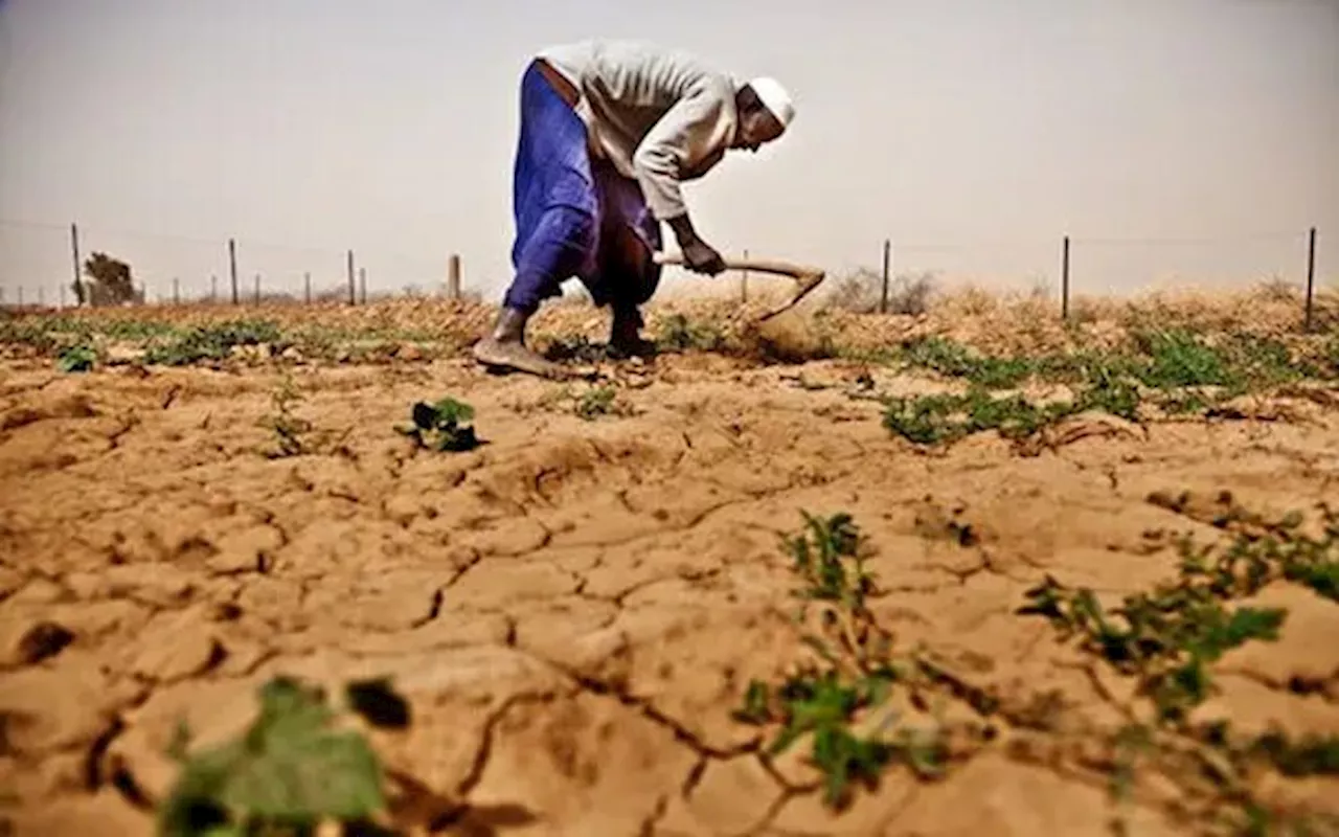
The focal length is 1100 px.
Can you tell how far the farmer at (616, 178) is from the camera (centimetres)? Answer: 396.6 centimetres
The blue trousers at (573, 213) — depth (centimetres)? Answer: 368.3 centimetres
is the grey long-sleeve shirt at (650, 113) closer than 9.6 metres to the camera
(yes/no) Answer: yes
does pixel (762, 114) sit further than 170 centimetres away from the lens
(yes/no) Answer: yes
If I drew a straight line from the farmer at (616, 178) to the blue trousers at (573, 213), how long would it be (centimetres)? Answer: 35.8 centimetres
